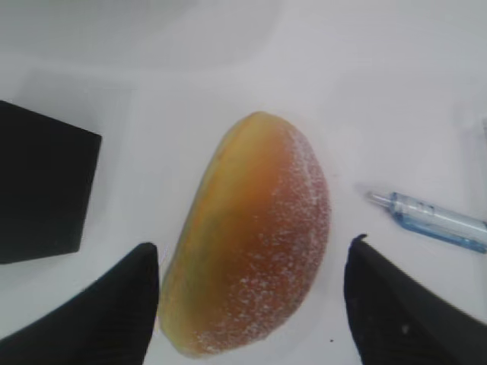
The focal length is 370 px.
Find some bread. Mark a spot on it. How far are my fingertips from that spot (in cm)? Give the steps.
Where the fingertips would meet: at (250, 268), depth ≈ 12.0 cm
Bread: at (240, 274), depth ≈ 14.4 cm
Ahead = object depth - fingertip depth = 14.4 - 12.0 = 2.4 cm
Right of the fingertips ≈ -0.3 cm
Down from the fingertips ≈ 0.8 cm
Distance = √(ahead² + right² + down²) = √(2.4² + (-0.3)² + 0.8²) = 2.5 cm
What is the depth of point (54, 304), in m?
0.22
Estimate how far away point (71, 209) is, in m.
0.21
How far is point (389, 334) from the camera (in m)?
0.09
